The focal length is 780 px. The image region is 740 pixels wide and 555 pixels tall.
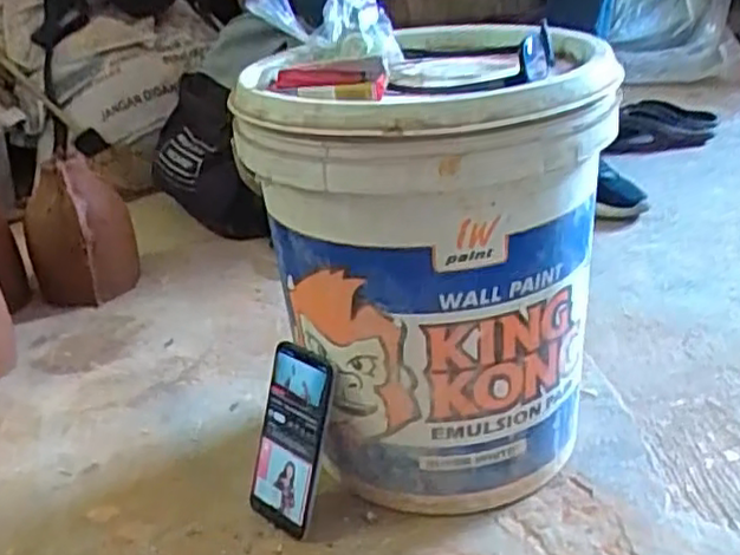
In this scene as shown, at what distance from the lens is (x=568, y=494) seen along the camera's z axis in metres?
0.701

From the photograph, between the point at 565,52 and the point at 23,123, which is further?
the point at 23,123

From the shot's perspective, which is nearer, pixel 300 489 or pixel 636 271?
pixel 300 489

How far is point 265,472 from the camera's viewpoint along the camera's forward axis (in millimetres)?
700

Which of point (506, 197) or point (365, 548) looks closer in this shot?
point (506, 197)

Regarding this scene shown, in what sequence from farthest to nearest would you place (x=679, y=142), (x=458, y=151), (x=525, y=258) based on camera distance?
(x=679, y=142) → (x=525, y=258) → (x=458, y=151)

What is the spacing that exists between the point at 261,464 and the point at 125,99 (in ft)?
3.520

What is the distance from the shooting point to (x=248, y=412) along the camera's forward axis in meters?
0.851

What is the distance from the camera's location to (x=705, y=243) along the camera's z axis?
1.097 meters

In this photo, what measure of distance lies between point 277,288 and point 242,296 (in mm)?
48

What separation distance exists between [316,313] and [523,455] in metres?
0.217

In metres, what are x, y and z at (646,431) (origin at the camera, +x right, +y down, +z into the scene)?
(0.271, 0.151, 0.767)

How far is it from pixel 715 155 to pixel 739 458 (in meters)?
0.789

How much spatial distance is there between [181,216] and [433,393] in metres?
0.811

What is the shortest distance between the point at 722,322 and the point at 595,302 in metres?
0.147

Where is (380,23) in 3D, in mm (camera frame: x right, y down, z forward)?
(9, -239, 734)

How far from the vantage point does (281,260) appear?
66.2 centimetres

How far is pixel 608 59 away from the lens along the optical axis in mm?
579

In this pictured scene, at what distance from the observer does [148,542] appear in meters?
0.687

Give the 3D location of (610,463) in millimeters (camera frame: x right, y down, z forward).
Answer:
(225, 174, 731)

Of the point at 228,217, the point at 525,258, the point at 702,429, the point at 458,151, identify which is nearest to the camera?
the point at 458,151

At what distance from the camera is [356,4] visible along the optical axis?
69.8 cm

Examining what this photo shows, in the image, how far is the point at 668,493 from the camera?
0.689 metres
